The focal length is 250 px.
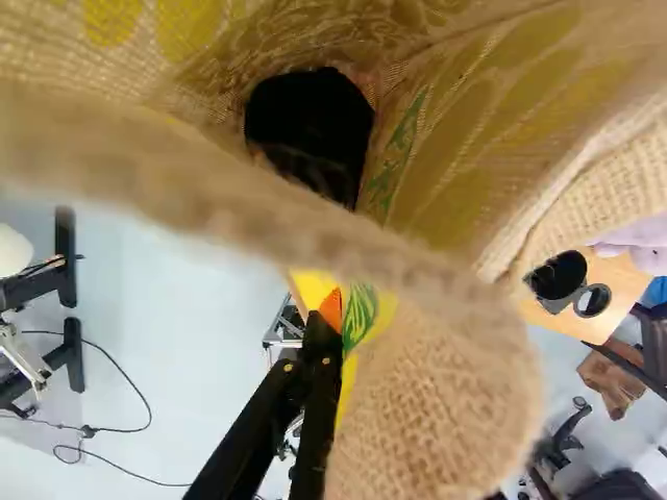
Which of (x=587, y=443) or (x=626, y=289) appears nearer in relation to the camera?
(x=626, y=289)

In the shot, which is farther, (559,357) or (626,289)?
(559,357)

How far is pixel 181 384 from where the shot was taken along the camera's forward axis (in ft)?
4.787

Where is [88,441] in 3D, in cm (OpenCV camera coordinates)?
(-170.2, 121.4, 159.5)

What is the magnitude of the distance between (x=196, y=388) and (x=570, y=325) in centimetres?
176.9

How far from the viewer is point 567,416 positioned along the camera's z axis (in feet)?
4.771

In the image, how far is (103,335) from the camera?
135.2 cm

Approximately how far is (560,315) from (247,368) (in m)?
1.439

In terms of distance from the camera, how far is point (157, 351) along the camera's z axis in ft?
4.548

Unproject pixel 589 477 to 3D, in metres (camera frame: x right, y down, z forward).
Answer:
(1.227, 1.080, 1.162)

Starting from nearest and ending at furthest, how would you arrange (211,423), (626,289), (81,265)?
(626,289) < (81,265) < (211,423)

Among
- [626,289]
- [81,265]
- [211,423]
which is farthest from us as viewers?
[211,423]

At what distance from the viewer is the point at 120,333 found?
135.0 centimetres

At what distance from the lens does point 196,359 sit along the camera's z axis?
140.6cm

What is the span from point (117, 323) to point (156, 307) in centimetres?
26.0

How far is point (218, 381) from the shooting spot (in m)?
1.455

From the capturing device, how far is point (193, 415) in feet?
5.025

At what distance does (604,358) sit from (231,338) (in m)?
2.021

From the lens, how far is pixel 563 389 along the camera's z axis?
1.405m

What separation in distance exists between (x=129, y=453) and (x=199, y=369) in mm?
939

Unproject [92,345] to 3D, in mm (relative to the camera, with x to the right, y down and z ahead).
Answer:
(-1405, 479, 1370)

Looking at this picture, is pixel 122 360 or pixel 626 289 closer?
pixel 626 289

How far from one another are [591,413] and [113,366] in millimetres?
2843
